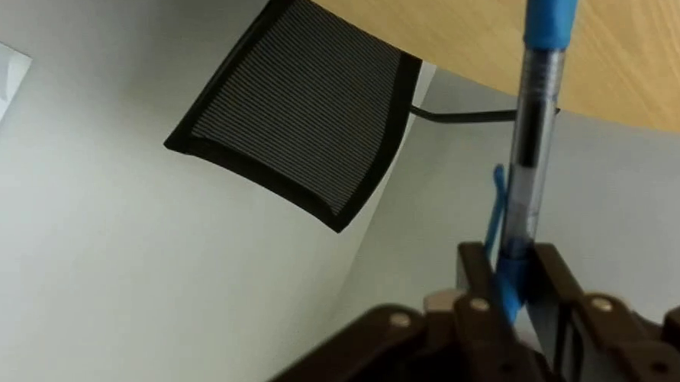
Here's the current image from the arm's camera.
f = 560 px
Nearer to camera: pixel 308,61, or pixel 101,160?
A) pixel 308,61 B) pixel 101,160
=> A) pixel 308,61
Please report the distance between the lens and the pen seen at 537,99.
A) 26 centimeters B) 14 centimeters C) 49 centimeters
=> B) 14 centimeters
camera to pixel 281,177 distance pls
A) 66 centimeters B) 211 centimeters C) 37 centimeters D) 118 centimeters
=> D) 118 centimeters
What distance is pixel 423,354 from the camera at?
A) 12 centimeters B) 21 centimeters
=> A) 12 centimeters
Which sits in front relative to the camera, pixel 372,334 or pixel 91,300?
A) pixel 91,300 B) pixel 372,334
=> B) pixel 372,334
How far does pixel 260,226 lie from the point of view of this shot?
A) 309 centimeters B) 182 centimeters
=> B) 182 centimeters
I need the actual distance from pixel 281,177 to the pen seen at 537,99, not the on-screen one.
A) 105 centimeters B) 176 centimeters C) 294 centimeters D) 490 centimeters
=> A) 105 centimeters
